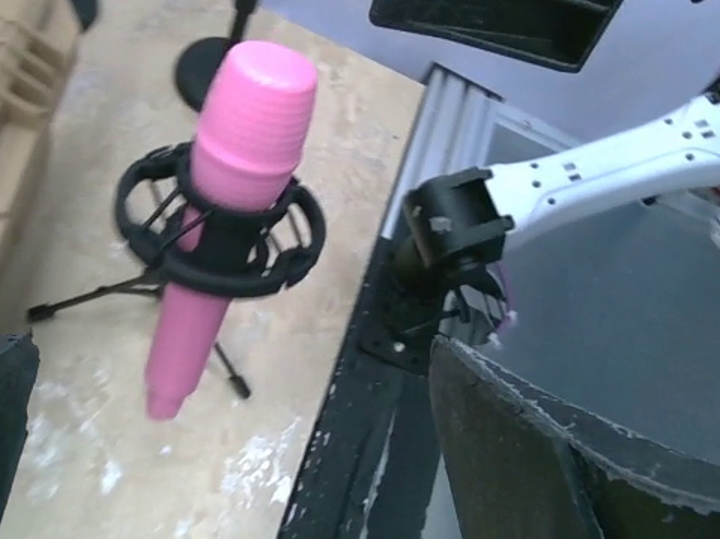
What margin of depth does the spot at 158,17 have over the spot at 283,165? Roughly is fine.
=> Roughly 45 centimeters
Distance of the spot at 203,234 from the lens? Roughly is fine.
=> Roughly 26 centimeters
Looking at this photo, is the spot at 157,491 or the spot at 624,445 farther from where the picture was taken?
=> The spot at 157,491
